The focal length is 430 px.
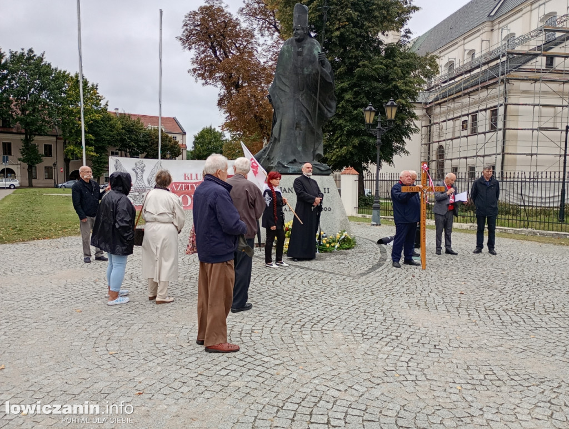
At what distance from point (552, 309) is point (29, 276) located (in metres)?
7.76

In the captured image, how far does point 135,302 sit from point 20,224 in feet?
36.6

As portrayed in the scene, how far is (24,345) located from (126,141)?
204ft

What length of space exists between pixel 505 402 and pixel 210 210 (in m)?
2.72

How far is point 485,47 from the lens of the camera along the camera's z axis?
3878 centimetres

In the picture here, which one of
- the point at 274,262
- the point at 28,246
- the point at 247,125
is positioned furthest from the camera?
the point at 247,125

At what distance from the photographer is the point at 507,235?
13773 mm

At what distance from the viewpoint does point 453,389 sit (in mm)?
3314

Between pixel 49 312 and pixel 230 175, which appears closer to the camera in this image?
pixel 49 312

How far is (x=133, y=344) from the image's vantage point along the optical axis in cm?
414

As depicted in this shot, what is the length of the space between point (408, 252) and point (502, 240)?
5.63m

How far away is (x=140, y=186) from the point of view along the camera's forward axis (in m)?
9.64

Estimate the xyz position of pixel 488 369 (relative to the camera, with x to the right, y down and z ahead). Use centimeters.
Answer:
(173, 131, 367)

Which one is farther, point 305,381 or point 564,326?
point 564,326

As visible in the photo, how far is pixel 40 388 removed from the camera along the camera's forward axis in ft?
10.6

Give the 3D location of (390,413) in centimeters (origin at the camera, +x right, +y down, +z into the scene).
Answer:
(73, 136, 297)

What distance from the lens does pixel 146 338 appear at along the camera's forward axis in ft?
14.1

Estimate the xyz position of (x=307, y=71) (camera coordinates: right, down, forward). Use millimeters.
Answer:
(525, -3253, 9859)

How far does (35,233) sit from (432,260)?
10771mm

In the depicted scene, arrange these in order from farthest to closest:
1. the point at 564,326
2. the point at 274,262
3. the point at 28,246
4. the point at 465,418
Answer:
the point at 28,246
the point at 274,262
the point at 564,326
the point at 465,418

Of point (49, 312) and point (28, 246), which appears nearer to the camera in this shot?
point (49, 312)

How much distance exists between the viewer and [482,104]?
104 ft

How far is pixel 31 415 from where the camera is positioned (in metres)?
2.88
